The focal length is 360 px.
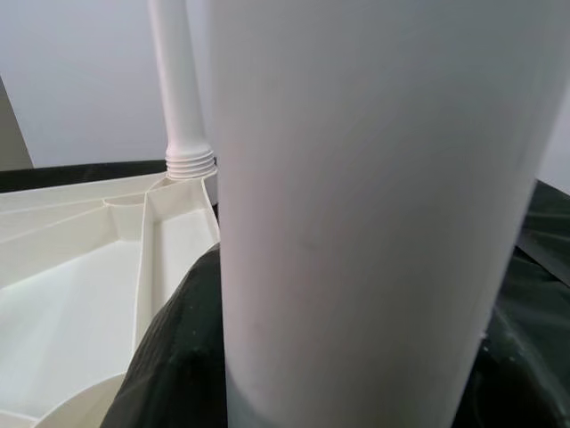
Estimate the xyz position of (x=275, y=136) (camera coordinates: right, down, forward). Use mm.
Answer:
(-1, -10, 48)

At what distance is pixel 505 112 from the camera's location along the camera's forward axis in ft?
0.148

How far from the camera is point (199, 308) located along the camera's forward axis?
0.202 ft

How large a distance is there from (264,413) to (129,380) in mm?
22

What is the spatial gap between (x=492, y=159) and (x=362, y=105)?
0.063ft

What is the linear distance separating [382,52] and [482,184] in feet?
0.074

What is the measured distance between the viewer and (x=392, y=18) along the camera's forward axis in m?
0.040

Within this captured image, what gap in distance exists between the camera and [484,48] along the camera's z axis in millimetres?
42

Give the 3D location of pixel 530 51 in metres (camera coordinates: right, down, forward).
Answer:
(0.029, -0.019, 0.043)

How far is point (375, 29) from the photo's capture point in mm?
41

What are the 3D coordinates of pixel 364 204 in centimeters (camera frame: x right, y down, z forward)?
(1.1, -0.1, 5.0)

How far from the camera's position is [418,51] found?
1.65 inches

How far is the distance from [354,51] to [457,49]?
0.012m

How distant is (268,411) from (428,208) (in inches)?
1.55

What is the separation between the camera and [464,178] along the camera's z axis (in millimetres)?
48

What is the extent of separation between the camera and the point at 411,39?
41mm

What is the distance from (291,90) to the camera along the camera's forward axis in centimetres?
4.5
